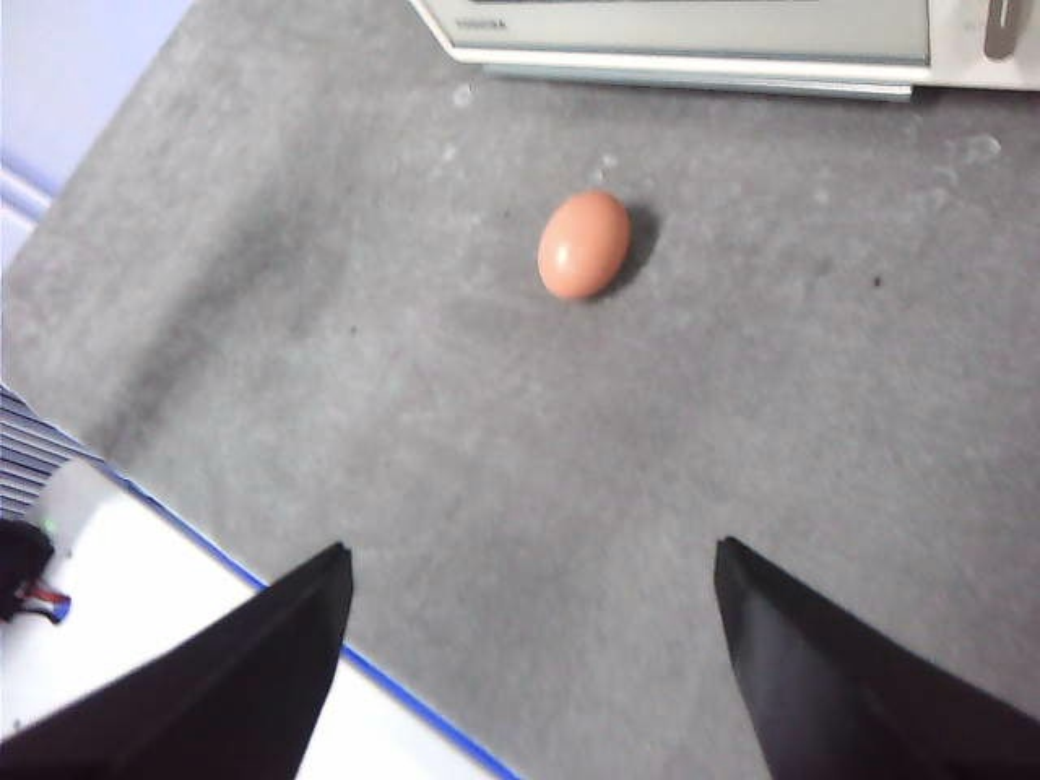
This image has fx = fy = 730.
Question: How wide does the egg located at [584, 242] measure? Use inches.
Answer: 1.8 inches

Question: Work out how far the egg located at [584, 242] is from the camera's viewpoint. Use inches.
Answer: 14.2 inches

